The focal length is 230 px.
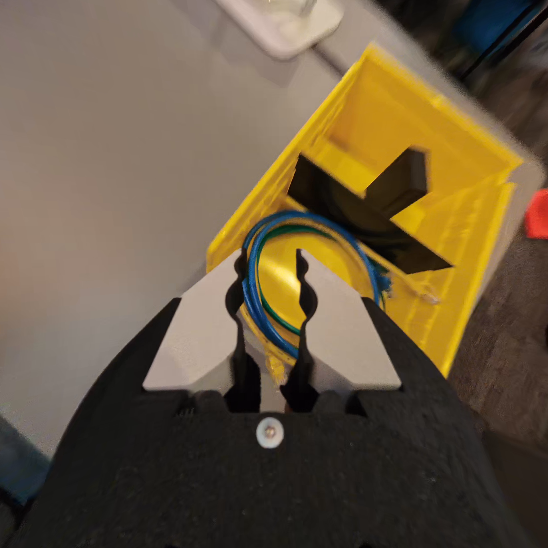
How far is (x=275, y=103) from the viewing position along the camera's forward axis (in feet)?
1.093

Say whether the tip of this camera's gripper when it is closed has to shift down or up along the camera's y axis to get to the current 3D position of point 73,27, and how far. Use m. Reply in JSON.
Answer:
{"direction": "up", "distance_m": 0.300}

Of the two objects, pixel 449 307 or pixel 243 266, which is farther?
pixel 449 307

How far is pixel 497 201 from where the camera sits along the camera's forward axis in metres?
0.242

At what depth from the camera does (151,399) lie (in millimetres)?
60

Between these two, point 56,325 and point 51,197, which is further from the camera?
point 51,197

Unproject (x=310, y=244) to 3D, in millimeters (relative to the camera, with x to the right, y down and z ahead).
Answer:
(47, -38, 296)

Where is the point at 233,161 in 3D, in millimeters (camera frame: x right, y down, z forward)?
(-54, -148, 302)

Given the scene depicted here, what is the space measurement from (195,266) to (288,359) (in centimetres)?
15.0

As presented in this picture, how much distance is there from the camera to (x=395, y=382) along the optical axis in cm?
6.3

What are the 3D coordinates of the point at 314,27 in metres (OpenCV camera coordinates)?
(0.065, -0.398, 0.371)

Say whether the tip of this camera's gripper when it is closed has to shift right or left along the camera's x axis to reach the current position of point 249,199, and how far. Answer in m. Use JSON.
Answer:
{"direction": "left", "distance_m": 0.019}

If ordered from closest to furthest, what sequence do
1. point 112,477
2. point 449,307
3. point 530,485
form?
point 112,477
point 449,307
point 530,485

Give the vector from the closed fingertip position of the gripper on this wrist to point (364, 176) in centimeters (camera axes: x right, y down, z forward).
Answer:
(13.3, -12.8, 18.4)

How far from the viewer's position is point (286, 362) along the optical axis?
0.191 meters

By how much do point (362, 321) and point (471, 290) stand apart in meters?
0.194

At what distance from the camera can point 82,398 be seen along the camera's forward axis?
21.8 centimetres

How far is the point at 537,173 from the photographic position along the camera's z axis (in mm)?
413

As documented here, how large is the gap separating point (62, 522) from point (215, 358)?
0.128 ft

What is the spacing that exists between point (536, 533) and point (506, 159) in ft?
3.935

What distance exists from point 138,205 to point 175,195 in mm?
43

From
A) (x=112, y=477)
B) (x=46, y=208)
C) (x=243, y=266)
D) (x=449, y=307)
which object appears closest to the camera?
(x=112, y=477)

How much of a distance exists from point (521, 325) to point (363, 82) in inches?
60.44

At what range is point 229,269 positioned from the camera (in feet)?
0.364

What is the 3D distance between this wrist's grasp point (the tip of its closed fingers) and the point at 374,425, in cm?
11.5

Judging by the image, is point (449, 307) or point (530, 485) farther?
point (530, 485)

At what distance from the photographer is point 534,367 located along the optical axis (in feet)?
3.689
